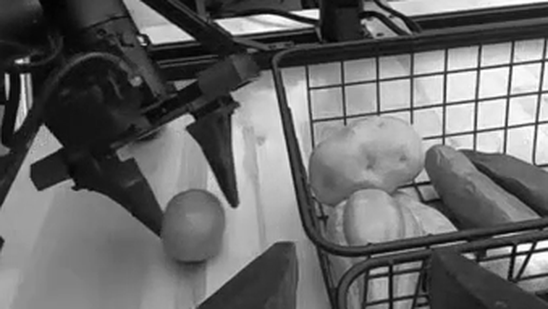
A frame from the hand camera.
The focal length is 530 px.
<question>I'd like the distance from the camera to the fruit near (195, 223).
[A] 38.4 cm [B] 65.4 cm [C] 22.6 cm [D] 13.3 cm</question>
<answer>A</answer>
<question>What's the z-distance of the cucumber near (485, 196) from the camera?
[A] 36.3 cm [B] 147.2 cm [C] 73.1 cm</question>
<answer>A</answer>
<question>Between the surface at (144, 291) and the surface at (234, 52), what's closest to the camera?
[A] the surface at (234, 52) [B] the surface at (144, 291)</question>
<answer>B</answer>
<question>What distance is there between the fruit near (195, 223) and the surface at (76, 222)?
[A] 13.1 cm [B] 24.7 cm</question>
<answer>A</answer>
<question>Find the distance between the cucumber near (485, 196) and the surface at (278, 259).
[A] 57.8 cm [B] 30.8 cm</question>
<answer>B</answer>
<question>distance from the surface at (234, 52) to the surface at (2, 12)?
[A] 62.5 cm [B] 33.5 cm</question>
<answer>B</answer>
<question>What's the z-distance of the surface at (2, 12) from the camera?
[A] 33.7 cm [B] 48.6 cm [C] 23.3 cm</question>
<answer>A</answer>
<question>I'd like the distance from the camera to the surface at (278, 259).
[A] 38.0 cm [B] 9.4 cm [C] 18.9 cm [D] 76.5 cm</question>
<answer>B</answer>
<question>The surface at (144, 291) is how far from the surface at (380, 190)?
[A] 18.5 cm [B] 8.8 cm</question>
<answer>A</answer>
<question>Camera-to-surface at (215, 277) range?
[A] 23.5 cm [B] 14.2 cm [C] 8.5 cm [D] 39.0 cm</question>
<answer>D</answer>
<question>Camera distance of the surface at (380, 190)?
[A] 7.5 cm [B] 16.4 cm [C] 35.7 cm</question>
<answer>C</answer>
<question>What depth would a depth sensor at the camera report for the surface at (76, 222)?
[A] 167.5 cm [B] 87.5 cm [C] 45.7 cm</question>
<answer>C</answer>
